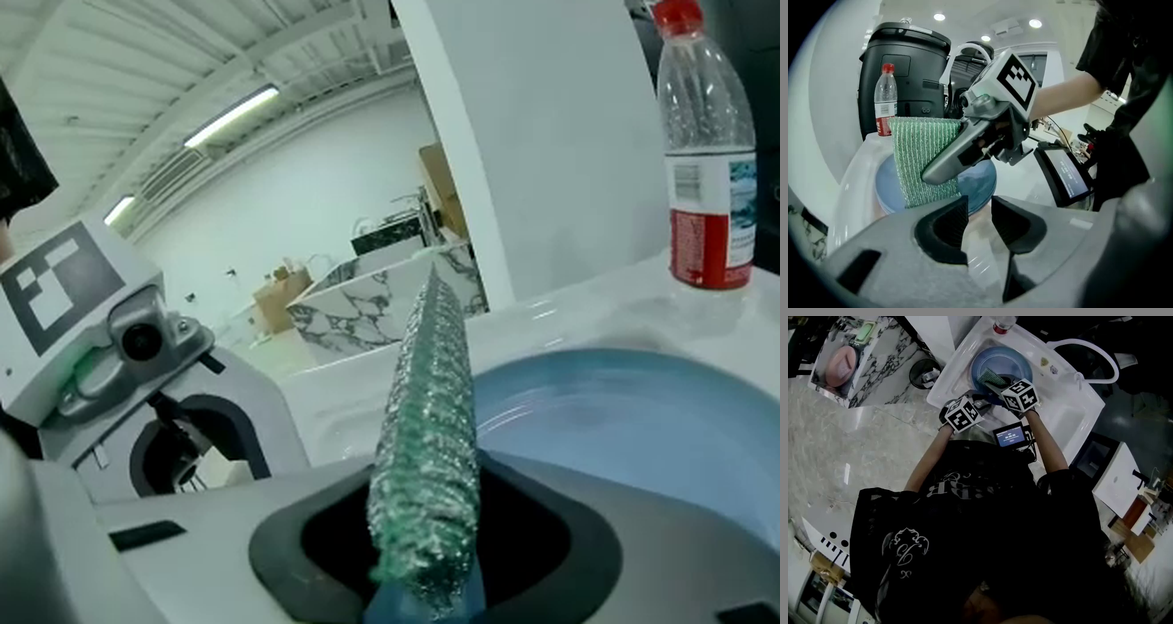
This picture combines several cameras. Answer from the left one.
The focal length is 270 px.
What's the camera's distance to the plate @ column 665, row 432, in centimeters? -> Roughly 9.5 cm from the viewpoint.
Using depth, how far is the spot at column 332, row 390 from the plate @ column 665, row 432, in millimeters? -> My estimate is 266 mm.
